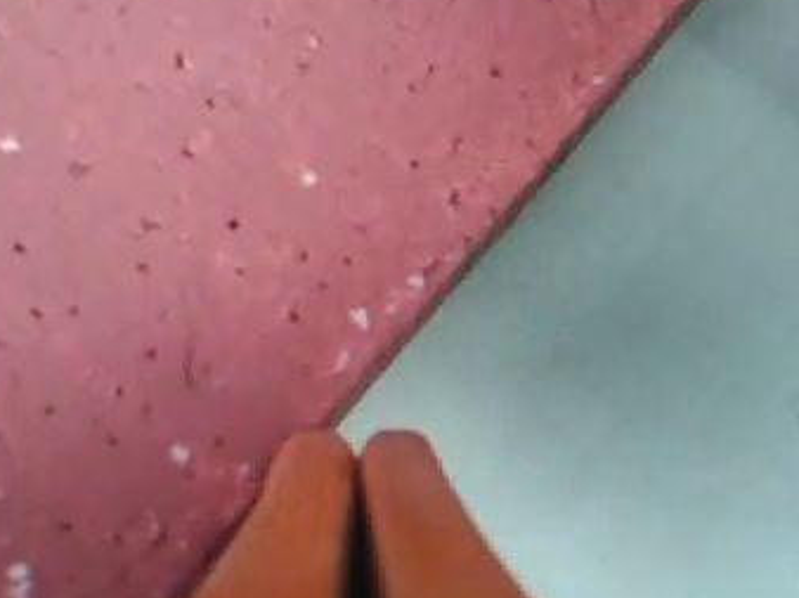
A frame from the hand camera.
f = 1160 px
**Question:** Do you know how far the fingertips are from the angled brick at (65, 126)?
**Answer:** 0.054 metres.

